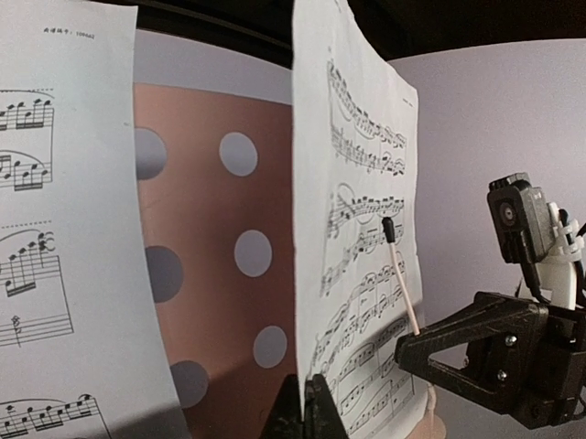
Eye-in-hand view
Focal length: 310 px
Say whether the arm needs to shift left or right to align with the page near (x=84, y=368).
left
